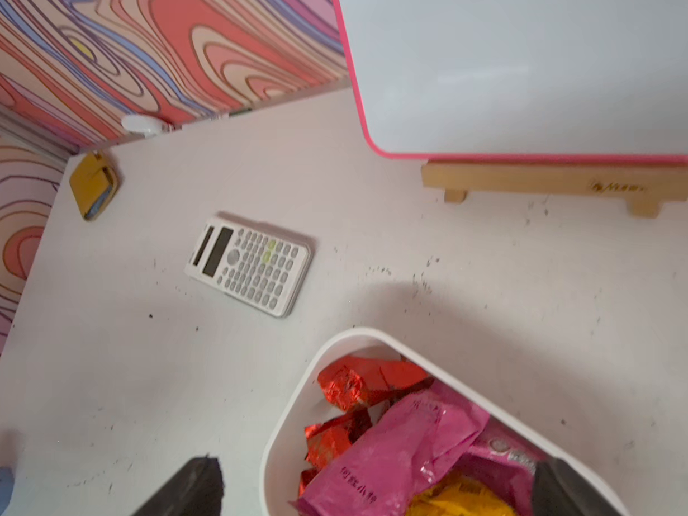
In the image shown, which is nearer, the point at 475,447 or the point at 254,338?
the point at 475,447

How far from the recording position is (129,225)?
2.008 feet

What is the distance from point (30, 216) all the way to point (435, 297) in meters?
0.79

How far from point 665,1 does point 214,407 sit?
1.617 ft

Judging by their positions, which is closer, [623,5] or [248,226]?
[623,5]

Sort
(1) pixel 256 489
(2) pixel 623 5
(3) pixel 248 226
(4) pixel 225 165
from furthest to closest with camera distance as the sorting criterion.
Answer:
1. (4) pixel 225 165
2. (3) pixel 248 226
3. (1) pixel 256 489
4. (2) pixel 623 5

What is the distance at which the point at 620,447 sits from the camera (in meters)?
0.25

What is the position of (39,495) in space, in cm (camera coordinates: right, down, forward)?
(-36.6, 27.1, 49.8)

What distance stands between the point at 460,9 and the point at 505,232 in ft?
0.58

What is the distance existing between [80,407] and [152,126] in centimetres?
41.0

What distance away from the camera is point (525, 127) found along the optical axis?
0.935 feet

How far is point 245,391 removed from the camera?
1.356 ft

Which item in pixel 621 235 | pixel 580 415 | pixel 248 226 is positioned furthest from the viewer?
pixel 248 226

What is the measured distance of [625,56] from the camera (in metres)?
0.23

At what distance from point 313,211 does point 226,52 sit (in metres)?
0.25

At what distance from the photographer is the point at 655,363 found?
0.25m

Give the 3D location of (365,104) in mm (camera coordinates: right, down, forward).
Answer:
(21, -129, 341)

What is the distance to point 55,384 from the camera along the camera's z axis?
55.8 centimetres

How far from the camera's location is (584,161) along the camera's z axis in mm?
274

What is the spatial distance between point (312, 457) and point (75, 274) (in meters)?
0.53

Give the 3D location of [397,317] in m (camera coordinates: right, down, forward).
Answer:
(0.053, 0.054, 0.363)

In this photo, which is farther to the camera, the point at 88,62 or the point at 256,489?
the point at 88,62

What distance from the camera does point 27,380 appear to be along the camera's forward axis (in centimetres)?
59.0
